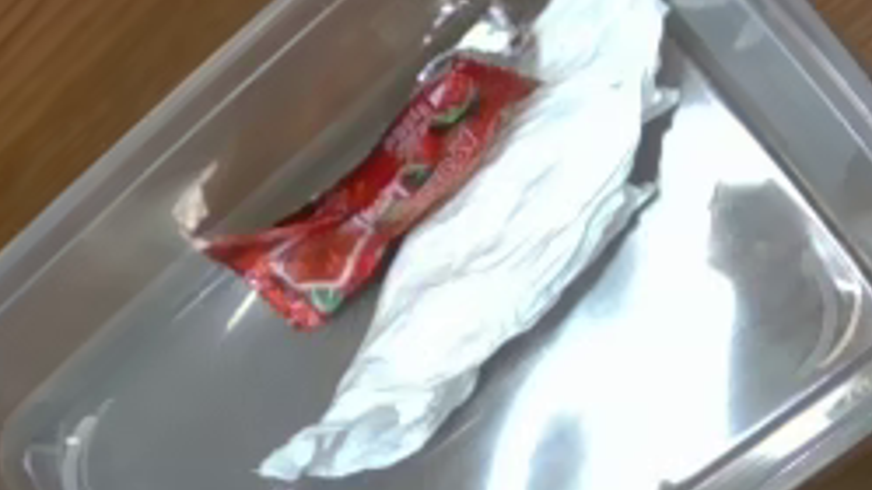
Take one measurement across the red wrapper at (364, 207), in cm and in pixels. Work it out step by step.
True size ≈ 12.0 cm
Opposite edges: (253, 288), (531, 87)
Size in pixels = √((531 - 253)² + (288 - 87)²) = 343 px
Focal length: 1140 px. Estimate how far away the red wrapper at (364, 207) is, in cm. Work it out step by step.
Depth = focal length · true size / size in pixels = 1140 · 12.0 / 343 = 39.9 cm
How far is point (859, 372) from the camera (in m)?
0.365
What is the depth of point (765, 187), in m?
0.372
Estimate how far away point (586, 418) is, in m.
0.391
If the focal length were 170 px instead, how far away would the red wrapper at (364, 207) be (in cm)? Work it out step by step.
Depth = focal length · true size / size in pixels = 170 · 12.0 / 343 = 5.9 cm
